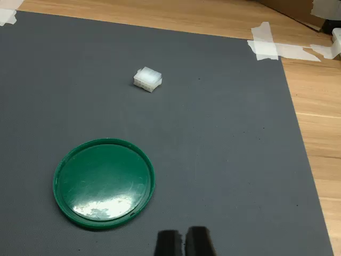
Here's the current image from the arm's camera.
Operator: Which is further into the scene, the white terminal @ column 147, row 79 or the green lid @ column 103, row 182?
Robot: the white terminal
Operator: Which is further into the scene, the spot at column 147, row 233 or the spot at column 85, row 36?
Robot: the spot at column 85, row 36
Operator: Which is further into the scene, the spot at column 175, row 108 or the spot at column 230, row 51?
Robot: the spot at column 230, row 51
